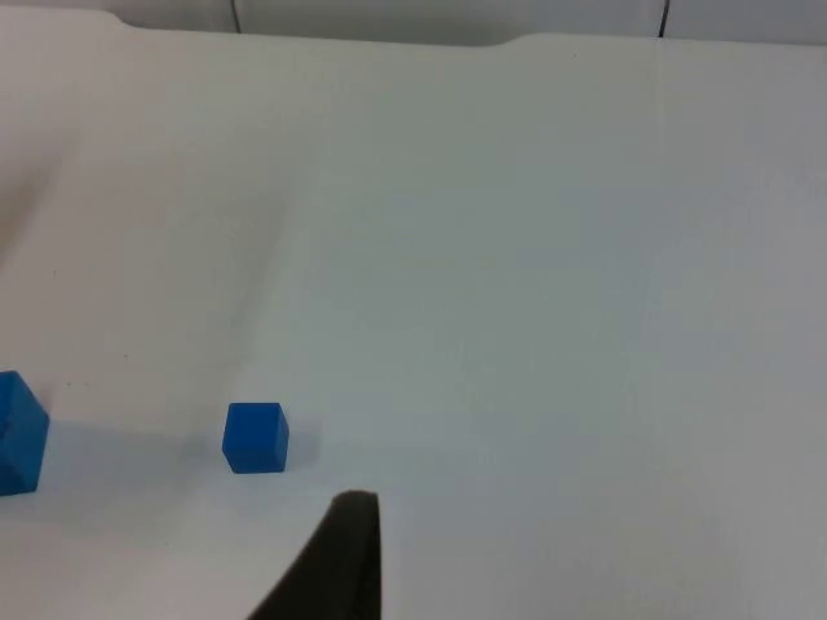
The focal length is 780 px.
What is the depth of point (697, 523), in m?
0.377
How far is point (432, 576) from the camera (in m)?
0.364
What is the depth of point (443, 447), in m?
0.407
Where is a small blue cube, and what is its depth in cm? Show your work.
Location: (256, 437)
Edges: (255, 403), (255, 473)
Apparent size = 473 - 403 = 70 px
Actual size ≈ 3.5 cm
Depth = focal length · actual size / apparent size = 780 · 3.5 / 70 = 39.0 cm
